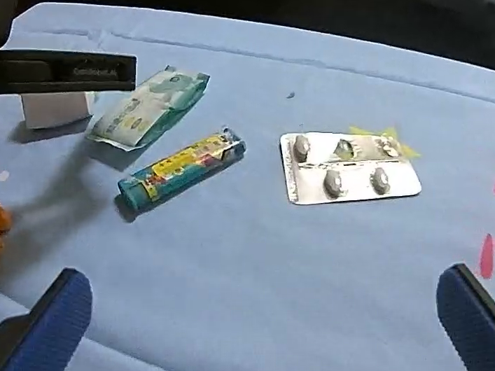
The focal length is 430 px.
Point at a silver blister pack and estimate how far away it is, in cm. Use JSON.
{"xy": [349, 166], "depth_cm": 26.3}
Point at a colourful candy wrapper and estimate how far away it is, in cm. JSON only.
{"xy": [183, 173], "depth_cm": 24.6}
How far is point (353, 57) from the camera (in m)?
0.365
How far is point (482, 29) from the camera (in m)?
0.506
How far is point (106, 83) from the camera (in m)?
0.215
